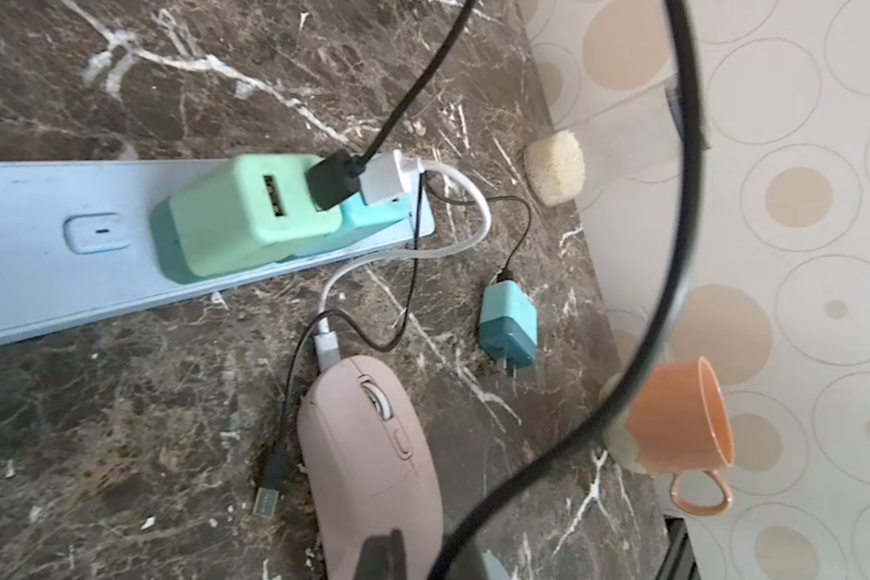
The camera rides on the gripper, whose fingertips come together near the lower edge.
- end effector lateral offset to the power strip near 10,242 (metres; use signs: + is right): -0.11
- forward reach from the jaw tips to the power strip near 10,242 (metres): 0.07
- tool-frame planar end effector move to the green charger near 247,215 (metres; count right and up as positive): -0.05, 0.02
- the green charger near 247,215 forward separation from the jaw tips along the approach axis (metres): 0.08
